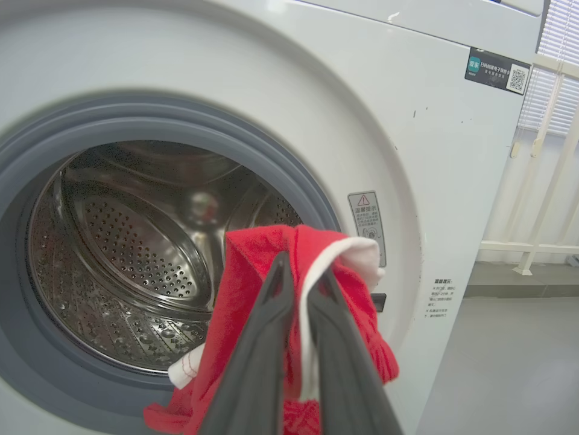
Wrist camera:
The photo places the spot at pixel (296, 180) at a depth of 9 inches.
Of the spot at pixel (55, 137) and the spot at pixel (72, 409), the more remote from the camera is the spot at pixel (72, 409).
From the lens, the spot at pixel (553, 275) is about 55 inches away.
